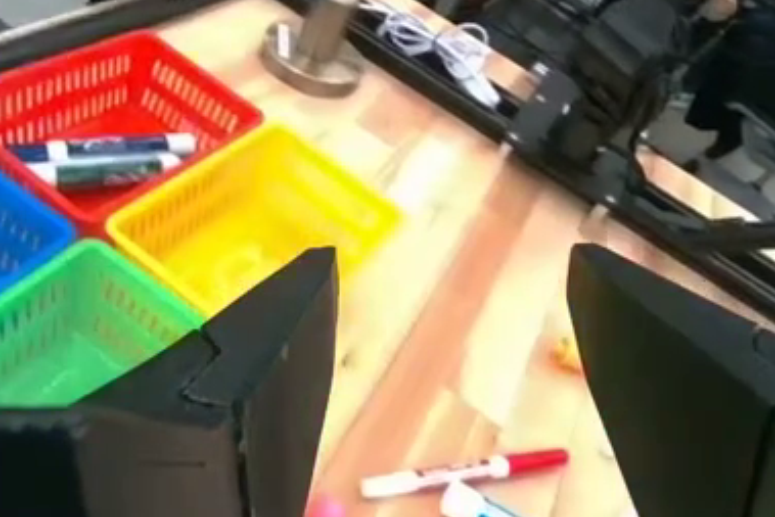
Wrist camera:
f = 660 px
### With the blue marker near (x=60, y=150) as the reference, is the red marker near (x=502, y=466) to its left or right in the image?
Right.

### With the blue marker near (x=60, y=150) as the reference, is the red marker near (x=502, y=466) down or up on screen?
Down.

### Is 290 mm forward too short, in the sense that the gripper's fingertips would stop short of the red marker near (x=502, y=466)? (Y/N)
N.

